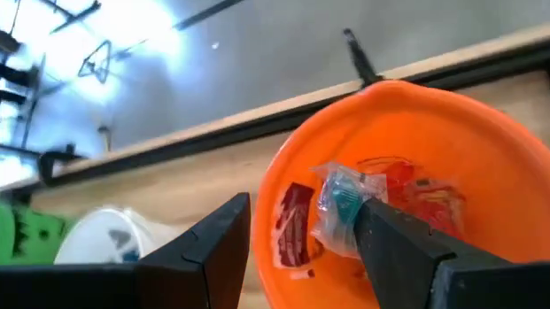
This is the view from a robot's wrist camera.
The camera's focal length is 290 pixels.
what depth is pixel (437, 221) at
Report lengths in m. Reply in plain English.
The depth is 0.21 meters.

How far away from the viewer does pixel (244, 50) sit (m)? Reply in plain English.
That's 1.63 meters.

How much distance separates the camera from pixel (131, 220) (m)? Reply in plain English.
That's 0.28 meters.

